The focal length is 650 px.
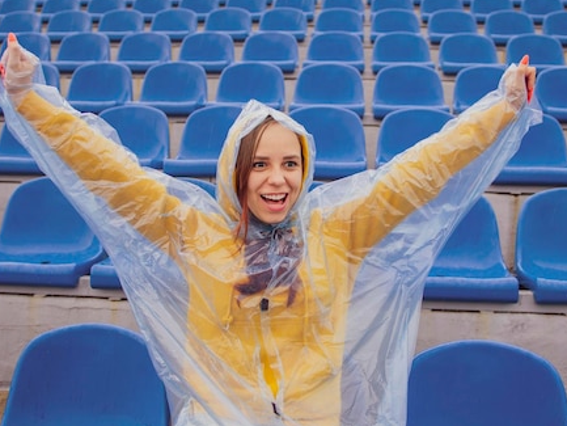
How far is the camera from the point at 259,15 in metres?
5.27

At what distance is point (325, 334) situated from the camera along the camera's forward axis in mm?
1168

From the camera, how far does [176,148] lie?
3361mm

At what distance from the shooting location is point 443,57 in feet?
13.7

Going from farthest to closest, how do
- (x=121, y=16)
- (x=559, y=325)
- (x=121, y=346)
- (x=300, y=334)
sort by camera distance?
(x=121, y=16)
(x=559, y=325)
(x=121, y=346)
(x=300, y=334)

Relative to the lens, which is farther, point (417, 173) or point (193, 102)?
point (193, 102)

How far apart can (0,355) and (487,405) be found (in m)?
1.57

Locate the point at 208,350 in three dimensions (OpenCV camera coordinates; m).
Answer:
(-0.13, 0.25, 1.16)

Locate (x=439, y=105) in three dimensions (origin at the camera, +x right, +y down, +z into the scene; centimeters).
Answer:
(85, -58, 353)

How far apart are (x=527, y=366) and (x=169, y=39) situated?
3.65 meters

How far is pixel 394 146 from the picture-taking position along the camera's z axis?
9.70 ft

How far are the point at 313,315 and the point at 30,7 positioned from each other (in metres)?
5.52

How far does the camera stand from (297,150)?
1.18 m

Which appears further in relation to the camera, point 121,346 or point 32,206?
point 32,206

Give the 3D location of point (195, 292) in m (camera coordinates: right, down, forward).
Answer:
(-0.16, 0.14, 1.18)

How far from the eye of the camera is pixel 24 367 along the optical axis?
5.11ft

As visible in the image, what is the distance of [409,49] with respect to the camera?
4.28 metres

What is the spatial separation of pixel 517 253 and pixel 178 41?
3343mm

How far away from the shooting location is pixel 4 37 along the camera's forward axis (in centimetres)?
497

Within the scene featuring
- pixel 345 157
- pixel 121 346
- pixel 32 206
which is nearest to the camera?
pixel 121 346

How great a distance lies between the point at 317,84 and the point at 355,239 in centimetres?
258

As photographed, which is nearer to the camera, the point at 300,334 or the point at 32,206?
the point at 300,334

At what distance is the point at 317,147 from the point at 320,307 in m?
1.94
